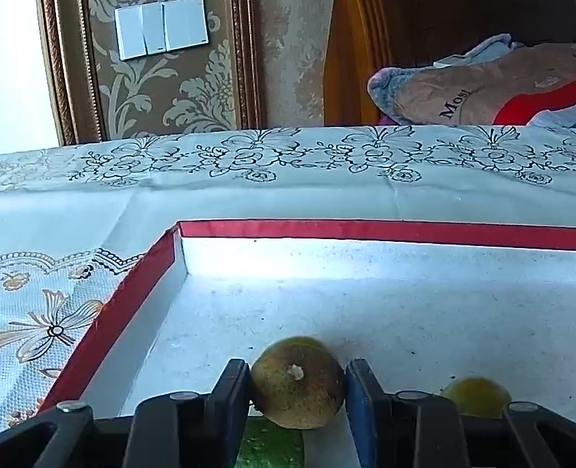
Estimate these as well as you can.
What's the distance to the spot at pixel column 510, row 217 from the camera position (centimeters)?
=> 35.0 centimeters
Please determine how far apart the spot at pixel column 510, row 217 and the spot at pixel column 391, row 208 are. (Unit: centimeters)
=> 8.9 centimeters
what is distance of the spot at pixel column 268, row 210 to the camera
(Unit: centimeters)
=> 37.3 centimeters
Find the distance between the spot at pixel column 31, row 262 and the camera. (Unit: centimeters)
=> 32.7 centimeters
